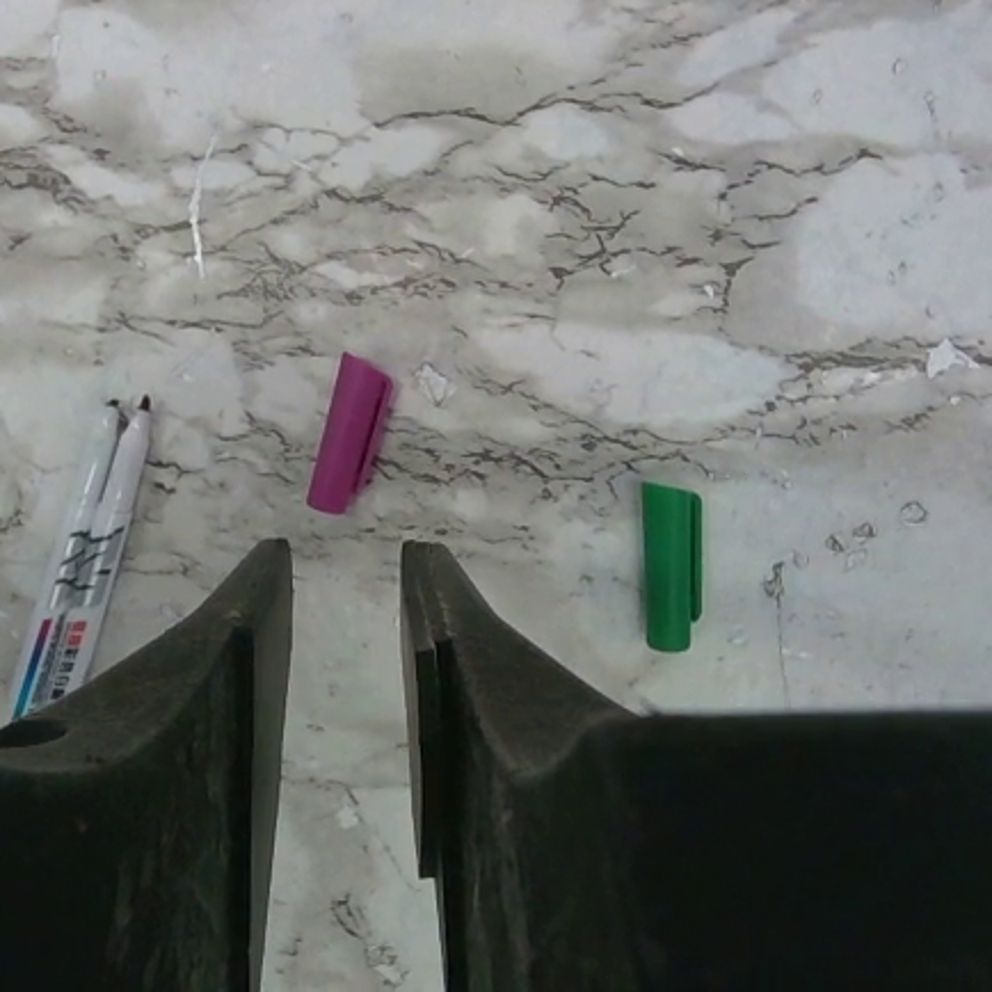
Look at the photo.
**Question:** Would shoving the green cap at [670, 510] leftward bring it closer to the middle of the picture?
**Answer:** yes

**Question:** Where should a robot be, right or left of the green cap at [670, 510], to push it away from the side edge of the picture it's nearest?
**Answer:** right

